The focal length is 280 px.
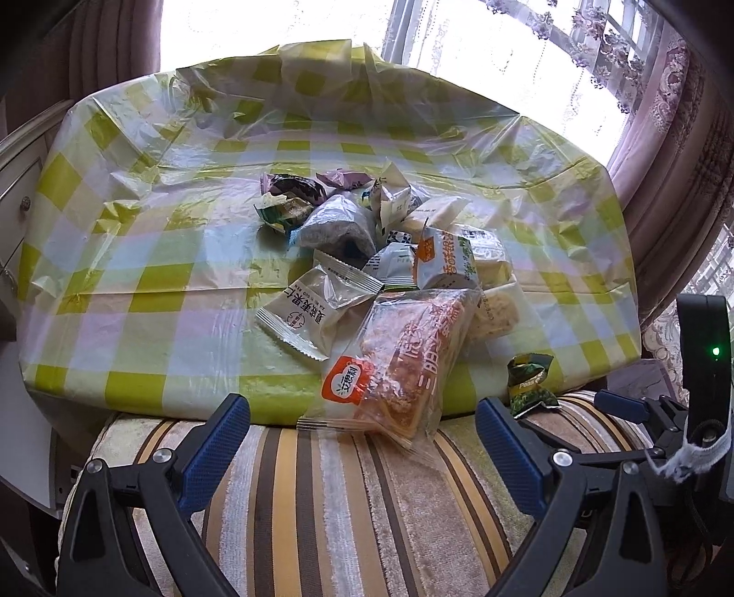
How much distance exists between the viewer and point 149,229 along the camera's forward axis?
0.241 metres

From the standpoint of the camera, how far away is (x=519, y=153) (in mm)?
458

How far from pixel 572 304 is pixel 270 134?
576mm

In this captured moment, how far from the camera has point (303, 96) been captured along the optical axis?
0.446 metres

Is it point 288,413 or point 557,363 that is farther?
point 557,363

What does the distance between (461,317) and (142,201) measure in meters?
0.394

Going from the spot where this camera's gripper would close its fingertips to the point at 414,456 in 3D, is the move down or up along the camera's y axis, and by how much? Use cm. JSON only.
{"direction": "down", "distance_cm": 4.0}

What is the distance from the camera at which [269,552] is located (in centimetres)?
8.3

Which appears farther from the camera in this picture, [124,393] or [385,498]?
[124,393]

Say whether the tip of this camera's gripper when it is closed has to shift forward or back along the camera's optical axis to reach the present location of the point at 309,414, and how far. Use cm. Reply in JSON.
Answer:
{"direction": "forward", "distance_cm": 3.8}

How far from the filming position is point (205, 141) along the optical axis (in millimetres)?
370

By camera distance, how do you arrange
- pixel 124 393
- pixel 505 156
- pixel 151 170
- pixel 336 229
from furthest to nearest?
pixel 505 156 > pixel 151 170 > pixel 336 229 > pixel 124 393

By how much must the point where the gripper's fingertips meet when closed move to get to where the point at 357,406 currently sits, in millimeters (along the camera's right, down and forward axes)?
(-2, 11, 9)

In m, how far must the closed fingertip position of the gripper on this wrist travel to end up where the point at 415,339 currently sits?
0.044

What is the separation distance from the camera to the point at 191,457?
0.214 ft

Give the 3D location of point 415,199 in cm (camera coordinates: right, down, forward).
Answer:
(5.8, -12.8, 28.4)

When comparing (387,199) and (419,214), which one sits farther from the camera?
(419,214)

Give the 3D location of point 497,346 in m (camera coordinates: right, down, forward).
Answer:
(0.119, 0.025, 0.228)

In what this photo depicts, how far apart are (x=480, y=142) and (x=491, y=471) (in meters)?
0.622

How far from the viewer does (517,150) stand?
0.461m

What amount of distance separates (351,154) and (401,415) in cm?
43.4

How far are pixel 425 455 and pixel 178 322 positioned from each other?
198mm

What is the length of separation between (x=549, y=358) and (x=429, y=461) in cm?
14.2

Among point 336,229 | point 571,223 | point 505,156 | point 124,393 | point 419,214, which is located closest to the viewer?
point 124,393

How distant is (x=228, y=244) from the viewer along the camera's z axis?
244 mm

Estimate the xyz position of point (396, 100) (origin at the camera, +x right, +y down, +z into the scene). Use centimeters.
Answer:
(7.5, -47.4, 48.3)

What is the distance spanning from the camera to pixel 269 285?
22.4 cm
